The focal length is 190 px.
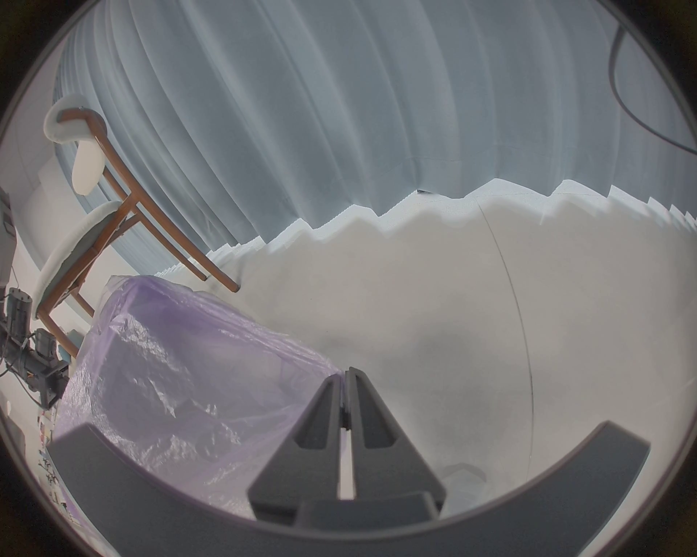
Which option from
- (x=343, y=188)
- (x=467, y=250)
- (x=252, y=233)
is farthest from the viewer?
(x=252, y=233)

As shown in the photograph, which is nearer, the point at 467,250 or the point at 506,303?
the point at 506,303

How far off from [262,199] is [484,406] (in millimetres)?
686

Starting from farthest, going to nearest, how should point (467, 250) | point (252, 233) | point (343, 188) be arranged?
point (252, 233) → point (343, 188) → point (467, 250)

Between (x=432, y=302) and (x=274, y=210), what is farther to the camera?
(x=274, y=210)

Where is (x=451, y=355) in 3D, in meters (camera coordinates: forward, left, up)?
(0.210, -0.131, -0.097)

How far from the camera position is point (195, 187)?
50.5 centimetres

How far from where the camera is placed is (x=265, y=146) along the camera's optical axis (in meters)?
0.352

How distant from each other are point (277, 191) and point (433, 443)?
690 millimetres

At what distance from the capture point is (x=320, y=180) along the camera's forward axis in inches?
18.07

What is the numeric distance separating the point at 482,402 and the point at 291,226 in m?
0.680

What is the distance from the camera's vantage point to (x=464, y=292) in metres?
0.258

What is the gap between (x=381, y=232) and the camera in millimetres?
440

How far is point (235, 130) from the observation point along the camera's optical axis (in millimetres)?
394

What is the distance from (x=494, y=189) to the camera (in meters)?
0.375

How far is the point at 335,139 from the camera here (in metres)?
0.379

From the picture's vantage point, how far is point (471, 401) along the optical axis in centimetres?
16.5

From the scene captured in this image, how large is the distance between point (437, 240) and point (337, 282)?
22.2cm

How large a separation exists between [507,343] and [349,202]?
50.7cm

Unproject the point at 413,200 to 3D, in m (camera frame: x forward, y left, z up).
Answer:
(0.480, -0.181, 0.217)

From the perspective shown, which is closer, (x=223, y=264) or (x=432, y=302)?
(x=432, y=302)

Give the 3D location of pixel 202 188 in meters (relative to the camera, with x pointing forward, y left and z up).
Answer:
(0.510, 0.506, 0.314)

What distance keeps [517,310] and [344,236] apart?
40.5cm
